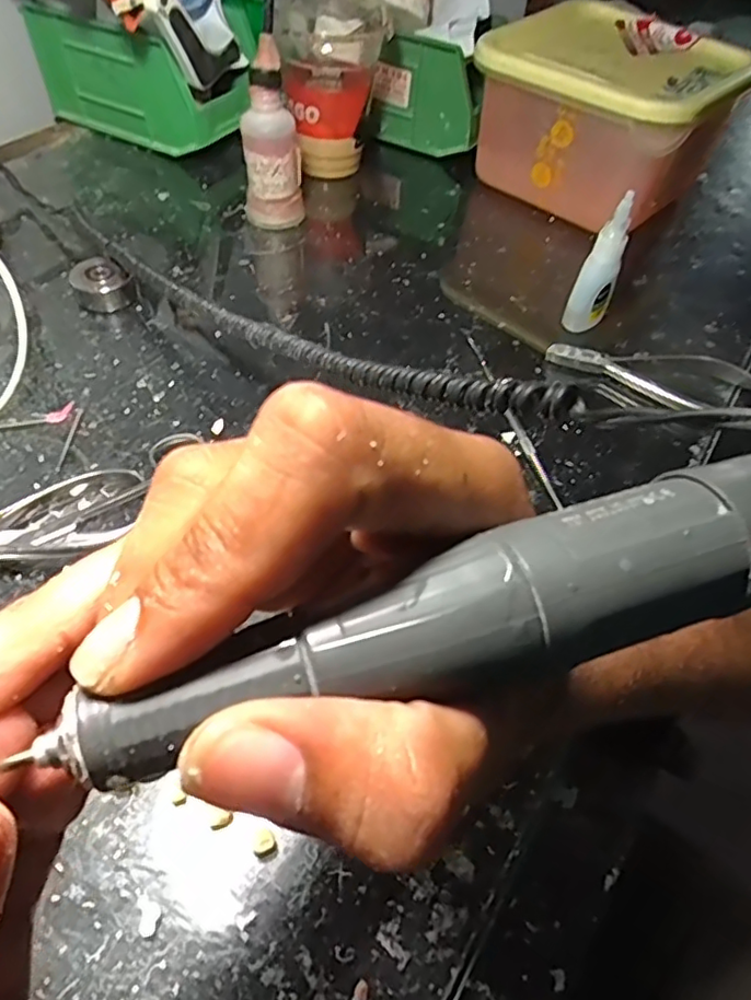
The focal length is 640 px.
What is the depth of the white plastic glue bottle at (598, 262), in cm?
40.0
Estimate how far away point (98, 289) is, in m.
0.406
